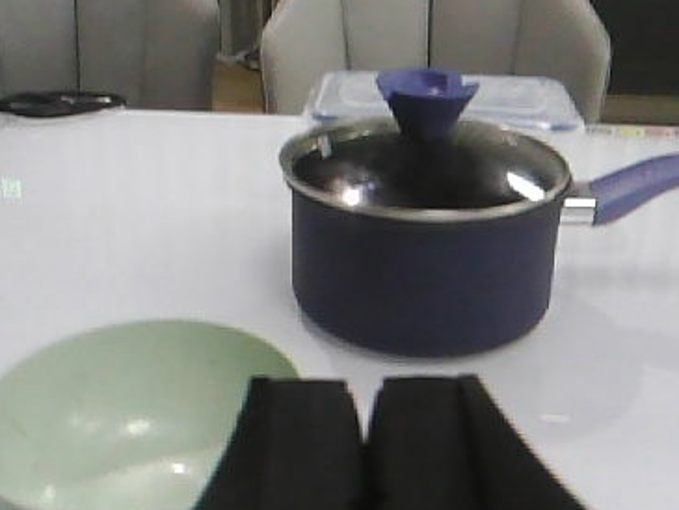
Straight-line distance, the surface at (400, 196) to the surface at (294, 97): 81.0 cm.
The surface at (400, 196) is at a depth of 49.8 cm.
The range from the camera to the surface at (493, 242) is 48.5 cm.
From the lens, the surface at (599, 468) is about 43.6 cm away.
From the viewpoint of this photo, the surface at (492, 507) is 8.9 cm away.
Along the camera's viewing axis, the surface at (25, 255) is 62.7 cm out.
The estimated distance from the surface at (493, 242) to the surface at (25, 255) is 32.8 cm.
